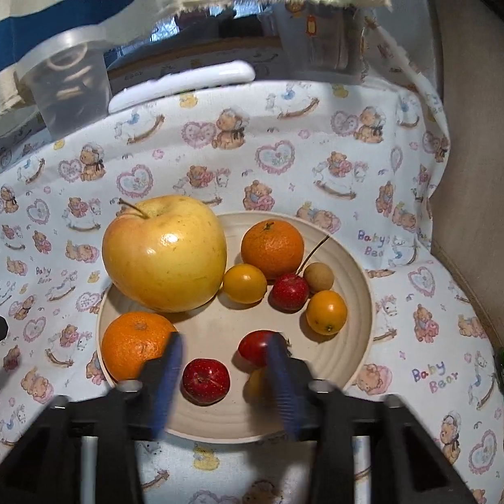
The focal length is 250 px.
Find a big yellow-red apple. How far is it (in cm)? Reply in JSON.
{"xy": [163, 254], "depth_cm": 14.2}
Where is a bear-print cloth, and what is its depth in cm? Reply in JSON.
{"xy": [350, 160], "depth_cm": 19.2}
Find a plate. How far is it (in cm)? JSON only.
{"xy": [213, 331], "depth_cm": 17.2}
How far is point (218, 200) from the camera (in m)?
0.23
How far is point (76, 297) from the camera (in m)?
0.23
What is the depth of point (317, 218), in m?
0.23
